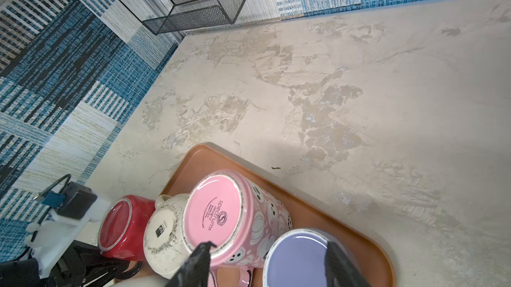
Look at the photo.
Does the red-lined mug at x=126, y=218 fail to be nearer the lens than the tall pink ghost-printed mug at x=235, y=216?
Answer:
yes
If I'm facing the camera, should I look to my left or right of the tall pink ghost-printed mug at x=235, y=216 to find the red-lined mug at x=126, y=218?
Answer:
right
In normalised coordinates running from -1 at the right edge to +1 at the left edge, is the red-lined mug at x=126, y=218's horizontal coordinate positive or negative?
Answer:
positive
If an editor dragged the two together until they overlapped, respecting occlusion by depth, which of the tall pink ghost-printed mug at x=235, y=216 or the red-lined mug at x=126, y=218 would stay fully visible?
Answer:
the tall pink ghost-printed mug
